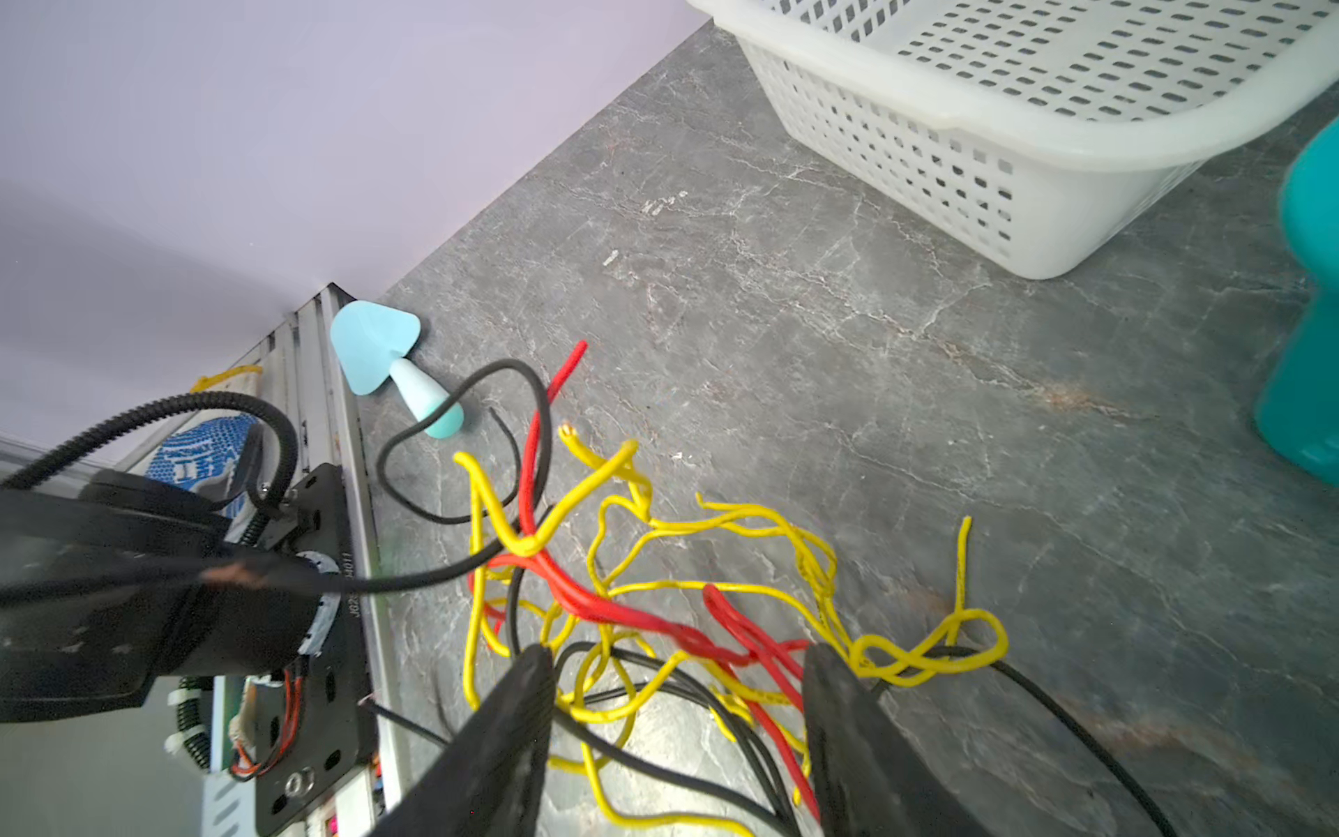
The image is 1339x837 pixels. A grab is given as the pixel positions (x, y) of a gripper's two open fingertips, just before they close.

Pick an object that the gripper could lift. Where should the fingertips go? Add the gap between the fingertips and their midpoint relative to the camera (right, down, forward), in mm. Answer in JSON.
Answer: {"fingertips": [[409, 416], [447, 368]], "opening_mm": 42, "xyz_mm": [-182, -7, 342]}

